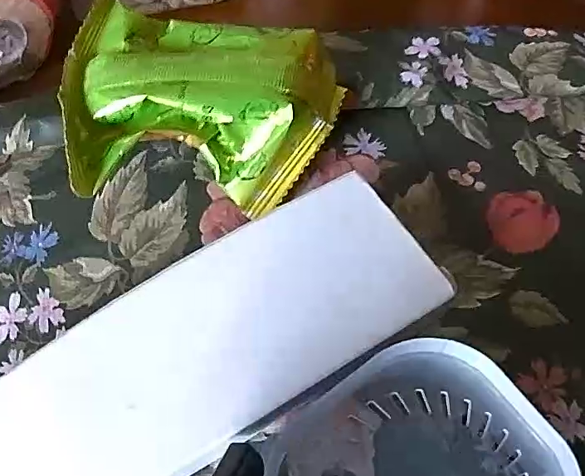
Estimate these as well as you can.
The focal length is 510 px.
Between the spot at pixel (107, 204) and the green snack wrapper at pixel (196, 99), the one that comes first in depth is the green snack wrapper at pixel (196, 99).
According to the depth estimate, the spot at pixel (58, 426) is 119 mm from the camera.
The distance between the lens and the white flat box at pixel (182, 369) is 126 mm.
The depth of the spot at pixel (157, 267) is 157 mm.
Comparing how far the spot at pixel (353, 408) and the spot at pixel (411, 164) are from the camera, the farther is the spot at pixel (411, 164).
